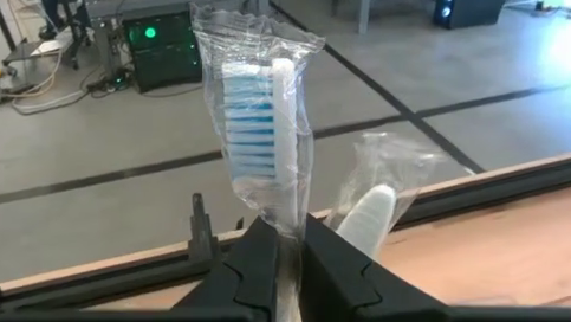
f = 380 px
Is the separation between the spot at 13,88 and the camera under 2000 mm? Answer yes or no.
No.

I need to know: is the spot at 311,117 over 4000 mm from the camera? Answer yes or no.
No.

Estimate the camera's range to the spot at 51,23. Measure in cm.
Maybe 300 cm.

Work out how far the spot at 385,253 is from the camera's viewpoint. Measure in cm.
It's roughly 33 cm from the lens.

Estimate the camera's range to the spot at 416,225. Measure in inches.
It's roughly 14 in from the lens.

